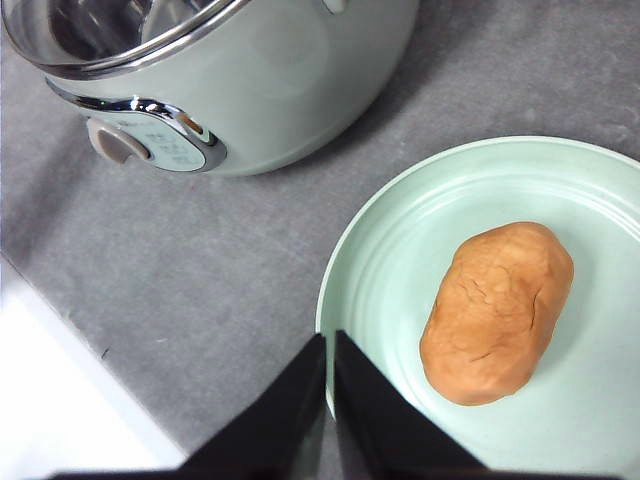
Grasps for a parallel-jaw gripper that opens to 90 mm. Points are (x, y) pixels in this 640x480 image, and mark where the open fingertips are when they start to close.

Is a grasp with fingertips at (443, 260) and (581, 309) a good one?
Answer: Yes

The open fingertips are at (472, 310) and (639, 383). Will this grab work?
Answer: No

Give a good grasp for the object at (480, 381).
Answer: [[424, 288], [577, 347]]

